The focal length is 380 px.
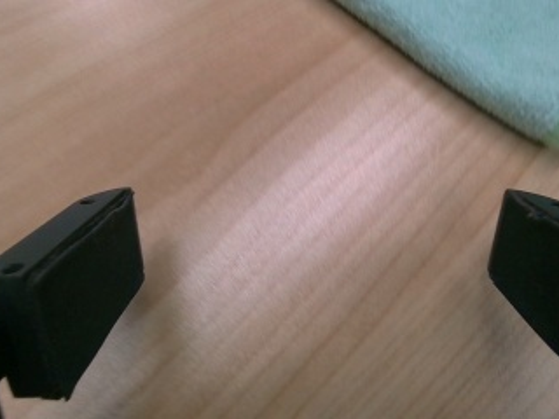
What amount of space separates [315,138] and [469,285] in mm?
63

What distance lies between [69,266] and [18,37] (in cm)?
11.7

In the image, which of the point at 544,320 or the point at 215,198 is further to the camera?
the point at 215,198

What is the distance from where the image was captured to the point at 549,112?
0.12 meters

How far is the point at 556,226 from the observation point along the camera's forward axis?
0.07m

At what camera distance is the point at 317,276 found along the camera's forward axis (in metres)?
0.11

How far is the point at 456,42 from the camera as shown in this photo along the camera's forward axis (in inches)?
5.16

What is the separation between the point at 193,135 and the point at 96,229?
0.06 meters

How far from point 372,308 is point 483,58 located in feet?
0.31

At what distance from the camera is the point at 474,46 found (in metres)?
0.13

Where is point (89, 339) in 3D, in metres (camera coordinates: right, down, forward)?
(-0.035, 0.024, 0.071)

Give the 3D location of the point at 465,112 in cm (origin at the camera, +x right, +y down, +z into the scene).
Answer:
(6.3, -3.3, 12.7)

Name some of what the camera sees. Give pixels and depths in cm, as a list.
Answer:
- cloth (523, 60): 12.8 cm

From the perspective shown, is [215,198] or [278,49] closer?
[215,198]

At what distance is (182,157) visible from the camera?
0.12 metres

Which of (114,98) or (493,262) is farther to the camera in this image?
(114,98)

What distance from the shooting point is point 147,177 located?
11.7 cm

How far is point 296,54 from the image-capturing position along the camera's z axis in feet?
0.45
